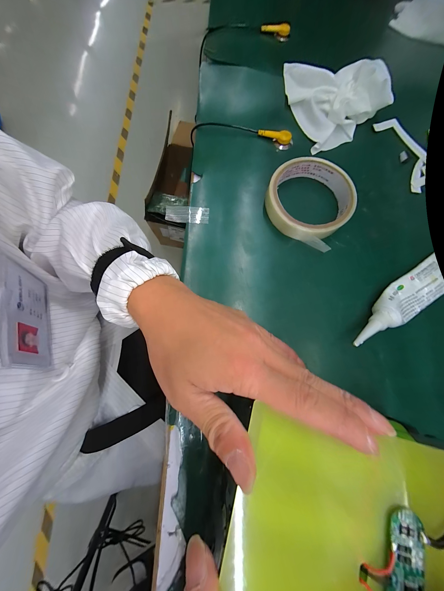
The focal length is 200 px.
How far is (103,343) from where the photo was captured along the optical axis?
12.86 inches

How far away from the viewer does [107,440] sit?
29.4cm

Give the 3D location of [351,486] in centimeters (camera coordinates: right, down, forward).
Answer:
(7.5, 11.1, 12.4)

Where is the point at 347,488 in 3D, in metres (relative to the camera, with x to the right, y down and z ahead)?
(0.073, 0.112, 0.124)

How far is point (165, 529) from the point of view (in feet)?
0.558

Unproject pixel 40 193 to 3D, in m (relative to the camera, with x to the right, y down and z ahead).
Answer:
(-0.175, -0.099, 0.188)

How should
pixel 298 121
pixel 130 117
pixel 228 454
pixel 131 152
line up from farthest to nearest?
pixel 131 152
pixel 130 117
pixel 298 121
pixel 228 454

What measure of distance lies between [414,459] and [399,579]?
0.181 ft

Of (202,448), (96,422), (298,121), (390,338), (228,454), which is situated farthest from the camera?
(96,422)

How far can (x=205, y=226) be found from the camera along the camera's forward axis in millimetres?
227

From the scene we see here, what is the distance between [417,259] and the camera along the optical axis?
0.221m

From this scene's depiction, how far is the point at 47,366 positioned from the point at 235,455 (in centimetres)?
20.2

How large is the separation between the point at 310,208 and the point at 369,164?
0.088 metres

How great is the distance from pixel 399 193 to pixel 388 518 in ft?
0.985

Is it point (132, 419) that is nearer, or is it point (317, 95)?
point (317, 95)

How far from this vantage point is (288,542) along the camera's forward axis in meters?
0.123

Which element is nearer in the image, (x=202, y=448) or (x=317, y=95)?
(x=202, y=448)

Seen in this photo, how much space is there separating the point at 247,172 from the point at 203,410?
250 mm

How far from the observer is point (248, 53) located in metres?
0.314

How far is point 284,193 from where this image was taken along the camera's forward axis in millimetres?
253

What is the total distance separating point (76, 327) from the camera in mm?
248

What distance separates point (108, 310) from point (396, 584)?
22.5 cm

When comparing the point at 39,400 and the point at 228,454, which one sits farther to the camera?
the point at 39,400
